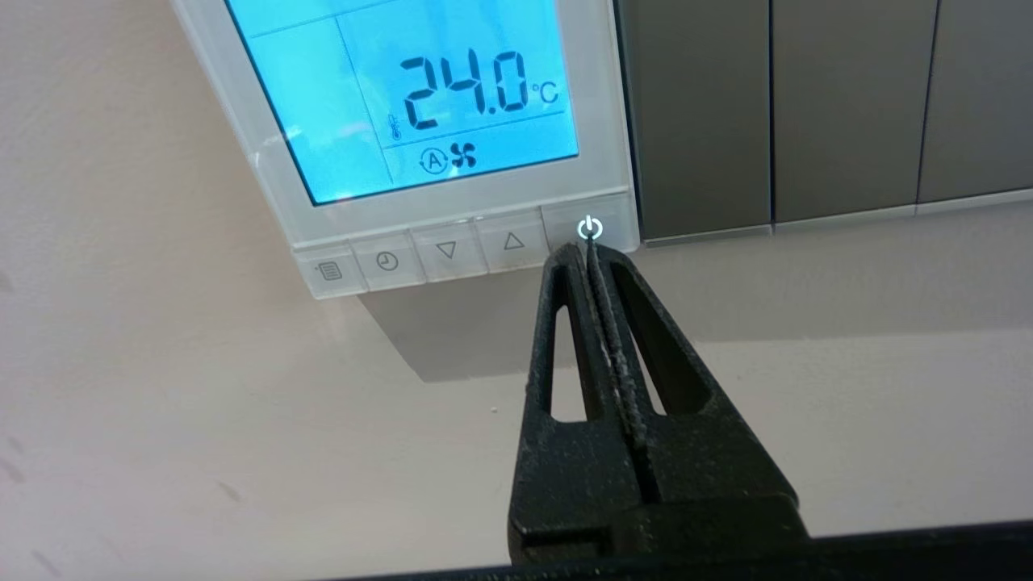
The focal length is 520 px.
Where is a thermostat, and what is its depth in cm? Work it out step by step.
Position in the image: (424, 111)
Endpoints: (244, 149), (624, 106)
Apparent span = sqrt((624 - 244)^2 + (149 - 106)^2) = 382 px
True span ≈ 8.3 cm
Distance = focal length * true span / apparent span = 520 * 8.3 / 382 = 11.3 cm
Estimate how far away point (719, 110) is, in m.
0.104
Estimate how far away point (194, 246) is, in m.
0.148
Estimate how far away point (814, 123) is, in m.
0.103
